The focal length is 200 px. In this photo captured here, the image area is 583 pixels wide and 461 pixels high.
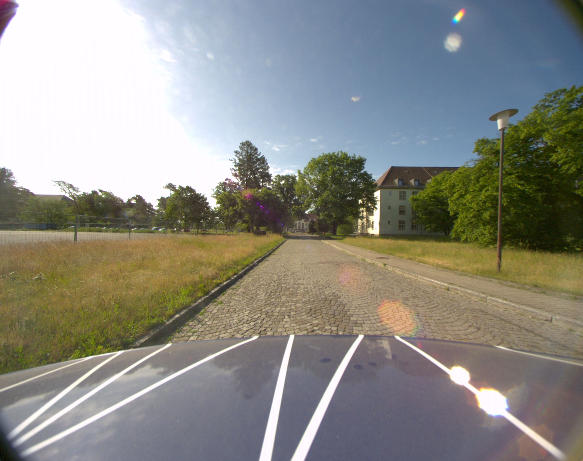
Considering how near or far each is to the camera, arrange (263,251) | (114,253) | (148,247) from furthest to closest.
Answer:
(263,251) > (148,247) > (114,253)

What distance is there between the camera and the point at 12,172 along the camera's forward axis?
229 feet

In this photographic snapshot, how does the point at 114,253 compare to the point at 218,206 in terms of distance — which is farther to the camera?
the point at 218,206

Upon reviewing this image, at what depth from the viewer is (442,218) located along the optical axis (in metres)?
35.6

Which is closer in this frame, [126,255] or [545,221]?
[126,255]

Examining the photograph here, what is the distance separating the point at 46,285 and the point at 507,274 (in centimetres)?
1283

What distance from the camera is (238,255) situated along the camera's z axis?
10901 millimetres

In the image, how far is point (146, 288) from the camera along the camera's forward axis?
179 inches

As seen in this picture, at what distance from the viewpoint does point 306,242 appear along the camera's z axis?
1052 inches

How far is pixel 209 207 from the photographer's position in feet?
162

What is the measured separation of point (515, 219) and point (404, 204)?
36977 millimetres

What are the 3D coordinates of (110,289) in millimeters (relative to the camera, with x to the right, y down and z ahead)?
(-3451, 1067, 3882)

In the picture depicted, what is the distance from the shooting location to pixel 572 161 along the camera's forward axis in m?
12.2

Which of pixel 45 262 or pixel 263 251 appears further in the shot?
pixel 263 251

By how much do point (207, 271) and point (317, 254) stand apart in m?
9.04

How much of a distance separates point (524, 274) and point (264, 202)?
134 feet

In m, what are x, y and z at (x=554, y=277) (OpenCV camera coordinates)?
(7.96, 1.37, 6.22)

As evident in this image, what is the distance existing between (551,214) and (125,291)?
25.3 meters

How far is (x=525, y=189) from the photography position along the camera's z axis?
45.4 feet

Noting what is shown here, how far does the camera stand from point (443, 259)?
32.6 feet

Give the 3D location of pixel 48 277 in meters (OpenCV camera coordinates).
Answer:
(-5.69, 1.05, 4.78)

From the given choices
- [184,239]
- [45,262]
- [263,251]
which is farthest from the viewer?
[263,251]

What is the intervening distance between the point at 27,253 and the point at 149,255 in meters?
3.22
